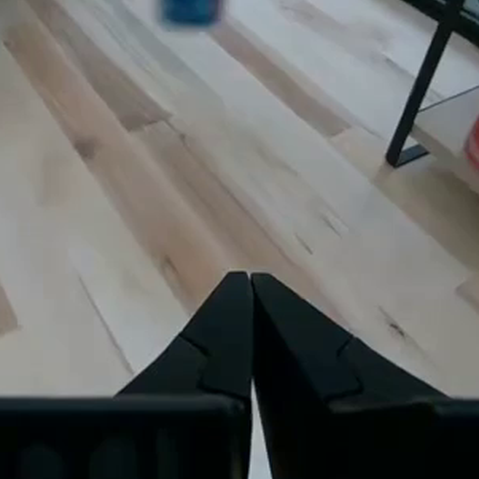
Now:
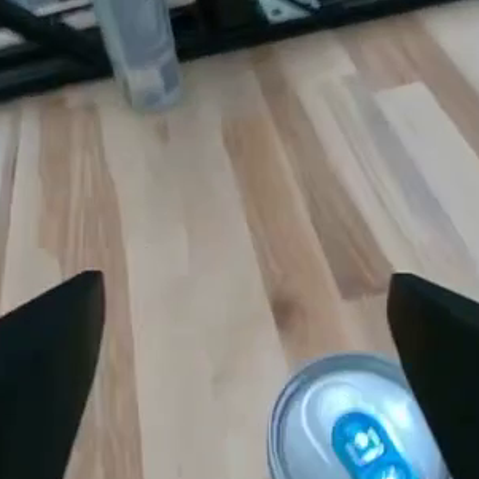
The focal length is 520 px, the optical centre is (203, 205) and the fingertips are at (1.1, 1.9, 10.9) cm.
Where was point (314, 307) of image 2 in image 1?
[108, 140]
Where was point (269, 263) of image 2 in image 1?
[66, 120]
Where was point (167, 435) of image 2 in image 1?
[10, 244]
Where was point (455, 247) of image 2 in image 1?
[203, 90]
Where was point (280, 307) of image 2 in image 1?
[82, 146]
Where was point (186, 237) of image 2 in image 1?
out of view
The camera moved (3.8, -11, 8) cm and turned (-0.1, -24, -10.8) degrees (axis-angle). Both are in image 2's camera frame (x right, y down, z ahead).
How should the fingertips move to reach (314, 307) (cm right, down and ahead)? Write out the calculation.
Same point in image 1: (108, 140)
Lens distortion: small
Without the rotation = (108, 140) rotated by (0.1, 24, 10.8) degrees = (342, 142)
Disparity in y = 142 - 307 = -165 px
Pixels from centre = 142 - 205 = -63 px
Depth = (focal length · move down - pixels from centre · move ahead) / disparity = (520 · (-11) - (-63) · 8) / (-165) = (-5720 - (-504)) / (-165) = -5216 / (-165) = 31.6 cm
Right of the camera = (x - centre x) · depth / focal length = (314 - 203) · 31.6 / 520 = 6.7 cm
Down from the camera = (y - centre y) · depth / focal length = (307 - 205) · 31.6 / 520 = 6.2 cm
From the fingertips = (right, down, depth) - fingertips = (6.7, 6.2, 31.6) - (1.1, 1.9, 10.9) = (5.6, 4.3, 20.7) cm
Between the fingers? no
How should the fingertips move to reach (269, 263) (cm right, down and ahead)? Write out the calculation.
Same point in image 1: (66, 120)
Lens distortion: small
Without the rotation = (66, 120) rotated by (0.1, 24, 10.8) degrees = (305, 117)
Disparity in y = 117 - 263 = -146 px
Pixels from centre = 117 - 205 = -88 px
Depth = (focal length · move down - pixels from centre · move ahead) / disparity = (520 · (-11) - (-88) · 8) / (-146) = (-5720 - (-704)) / (-146) = -5016 / (-146) = 34.4 cm
Right of the camera = (x - centre x) · depth / focal length = (269 - 203) · 34.4 / 520 = 4.4 cm
Down from the camera = (y - centre y) · depth / focal length = (263 - 205) · 34.4 / 520 = 3.8 cm
From the fingertips = (right, down, depth) - fingertips = (4.4, 3.8, 34.4) - (1.1, 1.9, 10.9) = (3.3, 1.9, 23.5) cm
Between the fingers? no
